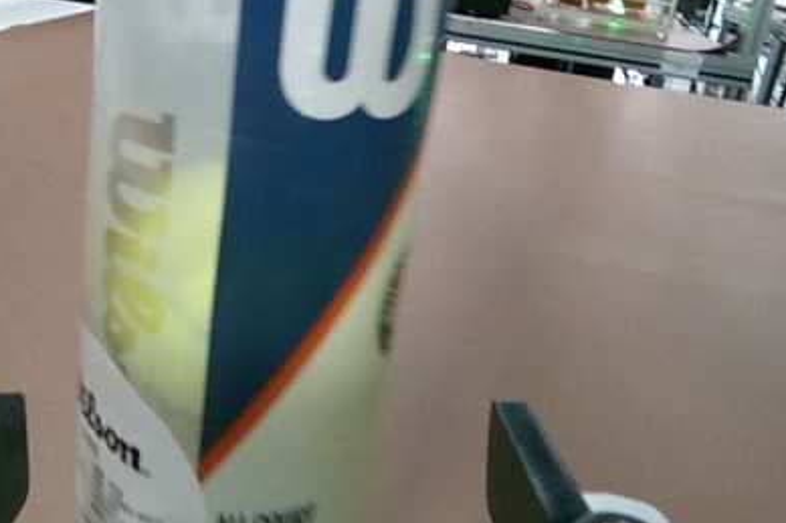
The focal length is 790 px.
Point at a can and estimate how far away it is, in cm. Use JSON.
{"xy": [249, 241], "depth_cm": 14.5}
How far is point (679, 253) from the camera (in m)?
0.547
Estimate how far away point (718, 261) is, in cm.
54.3
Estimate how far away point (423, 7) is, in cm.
14.7
